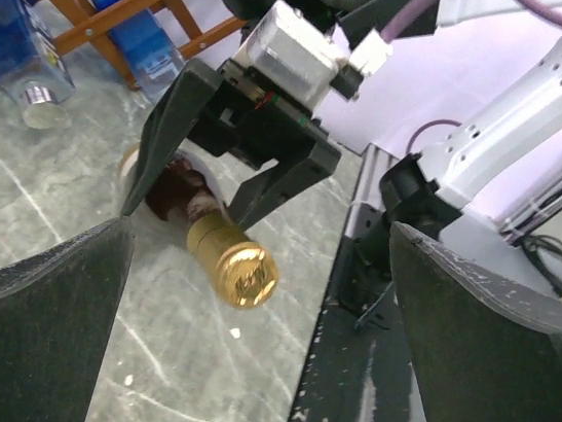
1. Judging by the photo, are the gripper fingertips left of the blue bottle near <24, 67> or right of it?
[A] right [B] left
[A] right
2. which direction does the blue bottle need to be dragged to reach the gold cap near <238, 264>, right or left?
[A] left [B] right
[B] right
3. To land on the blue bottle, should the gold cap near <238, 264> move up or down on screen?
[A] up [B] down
[A] up
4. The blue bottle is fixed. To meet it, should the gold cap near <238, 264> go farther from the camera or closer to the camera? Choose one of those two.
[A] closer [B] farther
[B] farther
